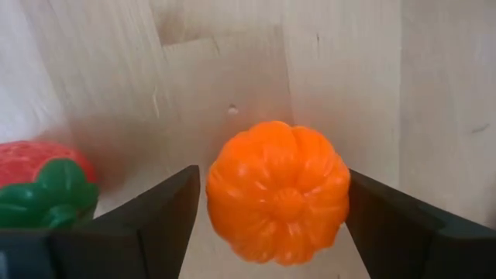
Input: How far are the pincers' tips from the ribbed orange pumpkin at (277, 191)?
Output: 0.024 meters.
